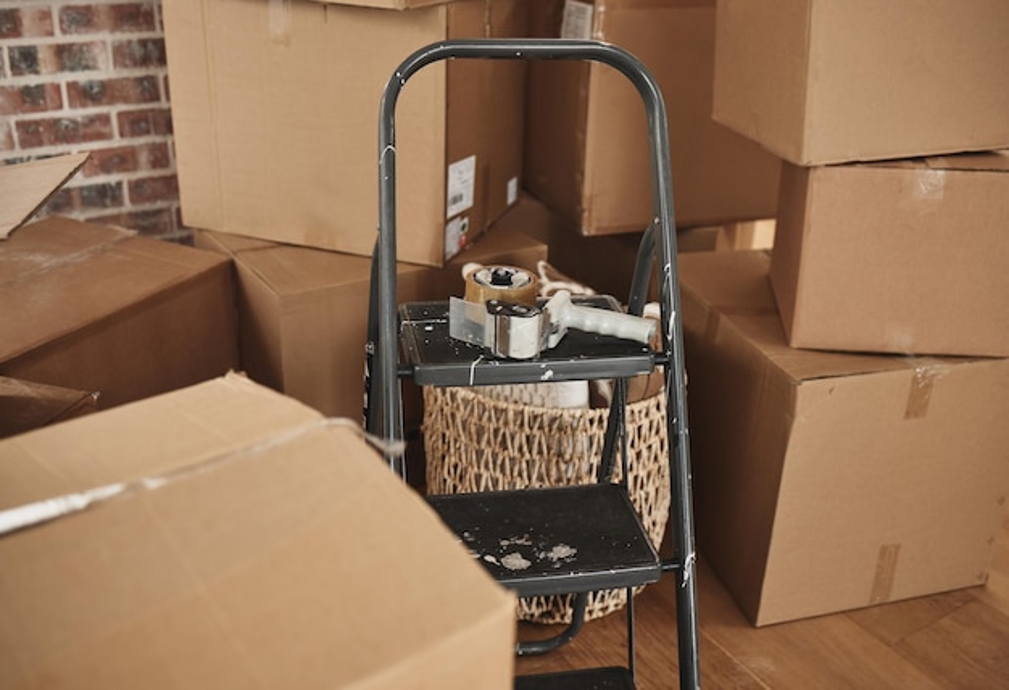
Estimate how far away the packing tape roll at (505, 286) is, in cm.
132.4
